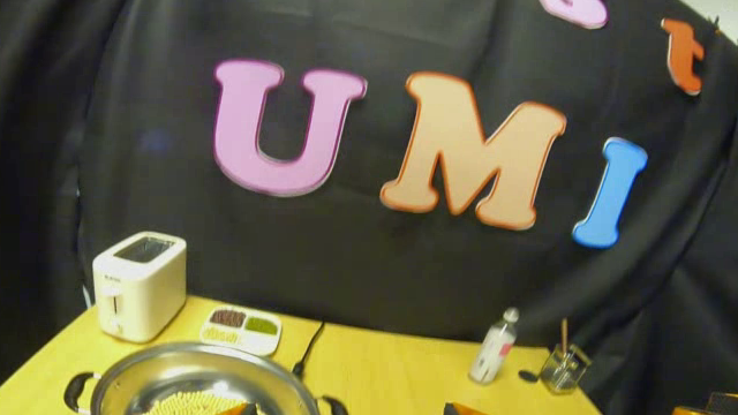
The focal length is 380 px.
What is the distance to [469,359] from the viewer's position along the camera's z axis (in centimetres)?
74.7

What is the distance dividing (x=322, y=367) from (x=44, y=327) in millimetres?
720

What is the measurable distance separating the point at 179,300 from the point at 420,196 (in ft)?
1.833

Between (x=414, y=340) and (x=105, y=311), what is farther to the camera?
(x=414, y=340)

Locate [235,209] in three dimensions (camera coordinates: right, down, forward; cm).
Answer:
(-27.3, -0.1, 72.5)

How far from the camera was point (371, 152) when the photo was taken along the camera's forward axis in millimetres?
706

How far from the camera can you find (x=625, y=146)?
703 mm

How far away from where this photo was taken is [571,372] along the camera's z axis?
0.651 m

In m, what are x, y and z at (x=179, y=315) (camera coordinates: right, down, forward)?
(-0.403, 0.250, 0.675)

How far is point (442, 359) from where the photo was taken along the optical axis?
2.388ft

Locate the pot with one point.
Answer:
[204, 409]

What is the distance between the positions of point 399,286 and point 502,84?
524 millimetres

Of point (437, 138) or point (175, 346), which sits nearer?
point (175, 346)

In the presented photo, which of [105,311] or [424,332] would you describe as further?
[424,332]

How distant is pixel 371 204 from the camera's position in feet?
2.381

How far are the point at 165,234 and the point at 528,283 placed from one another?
828 mm

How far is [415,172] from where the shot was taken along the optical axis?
2.328ft

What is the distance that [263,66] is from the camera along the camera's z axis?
67.2 centimetres
